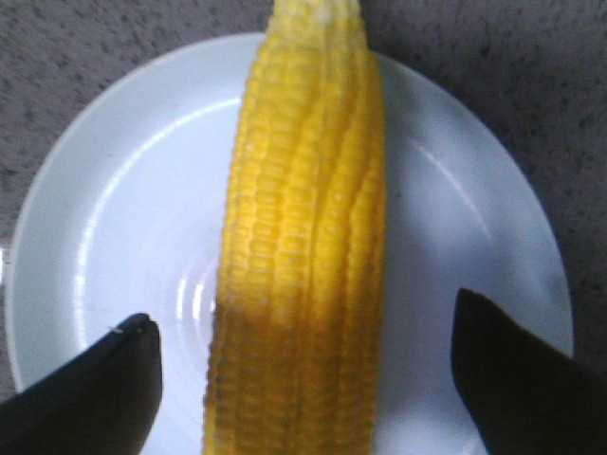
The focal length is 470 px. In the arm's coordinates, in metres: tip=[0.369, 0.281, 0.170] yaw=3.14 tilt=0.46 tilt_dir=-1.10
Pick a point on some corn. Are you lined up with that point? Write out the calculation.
Corn: at (291, 389)
Spot straight below the gripper: (312, 344)
Error right in the image ≈ -0.003 m
Error up in the image ≈ -0.009 m
Image right, in the arm's axes = (cos(yaw), sin(yaw)) = (cos(3.14), sin(3.14)) = (-1.000, 0.002)
Image up, in the arm's axes = (-sin(yaw), cos(yaw)) = (-0.002, -1.000)
Move = error right × image right + error up × image up = -0.003 × (-1.000, 0.002) + (-0.009) × (-0.002, -1.000) = (0.003, 0.009) m
Goal = tip + move = (0.369, 0.281) + (0.003, 0.009) = (0.372, 0.290) m
Length of the move = √(0.003² + 0.009²) = 0.009 m
Lined up (within 0.02 m)? 0.009 < 0.02, so yes
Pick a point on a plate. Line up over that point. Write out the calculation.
Plate: at (117, 237)
Spot straight below the gripper: (312, 344)
Error right in the image ≈ -0.083 m
Error up in the image ≈ 0.029 m
Image right, in the arm's axes = (cos(yaw), sin(yaw)) = (cos(3.14), sin(3.14)) = (-1.000, 0.002)
Image up, in the arm's axes = (-sin(yaw), cos(yaw)) = (-0.002, -1.000)
Move = error right × image right + error up × image up = -0.083 × (-1.000, 0.002) + 0.029 × (-0.002, -1.000) = (0.083, -0.029) m
Goal = tip + move = (0.369, 0.281) + (0.083, -0.029) = (0.452, 0.252) m
Length of the move = √(0.083² + (-0.029)²) = 0.088 m
Lined up already (within 0.02 m)? 0.088 ≥ 0.02, so no
